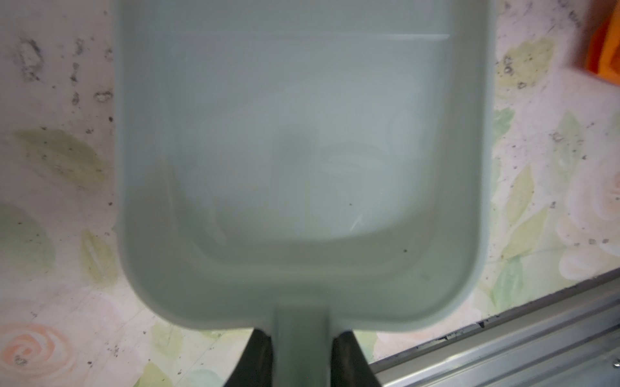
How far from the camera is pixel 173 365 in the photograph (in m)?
0.151

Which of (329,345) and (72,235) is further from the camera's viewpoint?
(72,235)

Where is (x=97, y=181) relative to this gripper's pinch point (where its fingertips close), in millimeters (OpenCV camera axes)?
(-115, -53, 29)

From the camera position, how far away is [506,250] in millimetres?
177

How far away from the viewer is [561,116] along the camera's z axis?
161 millimetres

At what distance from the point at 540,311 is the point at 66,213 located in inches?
14.80

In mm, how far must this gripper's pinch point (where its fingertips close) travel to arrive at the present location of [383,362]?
151

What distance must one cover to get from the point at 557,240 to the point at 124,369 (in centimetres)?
34.4

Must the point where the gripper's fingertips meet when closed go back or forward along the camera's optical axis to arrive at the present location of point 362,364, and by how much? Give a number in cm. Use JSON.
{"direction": "back", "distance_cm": 2.9}

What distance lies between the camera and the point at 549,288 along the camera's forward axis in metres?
0.193

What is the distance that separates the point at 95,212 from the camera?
125mm

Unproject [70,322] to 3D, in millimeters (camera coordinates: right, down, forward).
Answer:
(-144, 79, 135)

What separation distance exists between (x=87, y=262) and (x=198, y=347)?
0.086 meters

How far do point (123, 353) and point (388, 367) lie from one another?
204mm

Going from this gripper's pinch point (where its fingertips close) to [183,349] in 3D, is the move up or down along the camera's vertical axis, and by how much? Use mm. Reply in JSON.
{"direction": "down", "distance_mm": 54}

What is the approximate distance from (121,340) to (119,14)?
7.10 inches

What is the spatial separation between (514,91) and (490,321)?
0.186 m

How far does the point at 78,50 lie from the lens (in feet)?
0.361

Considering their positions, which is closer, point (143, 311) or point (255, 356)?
point (255, 356)

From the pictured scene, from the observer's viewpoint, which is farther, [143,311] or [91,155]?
[143,311]

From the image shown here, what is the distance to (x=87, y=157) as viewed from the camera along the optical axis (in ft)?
0.393

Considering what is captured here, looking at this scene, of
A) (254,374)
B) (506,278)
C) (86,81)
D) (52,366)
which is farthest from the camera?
(506,278)

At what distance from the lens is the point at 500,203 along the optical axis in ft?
0.549

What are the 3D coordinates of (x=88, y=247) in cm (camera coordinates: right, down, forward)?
(-12.6, 3.4, 12.9)

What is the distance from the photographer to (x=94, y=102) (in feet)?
0.378

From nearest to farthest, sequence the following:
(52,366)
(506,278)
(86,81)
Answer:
(86,81)
(52,366)
(506,278)

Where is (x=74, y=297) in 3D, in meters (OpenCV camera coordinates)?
(-0.139, 0.063, 0.133)
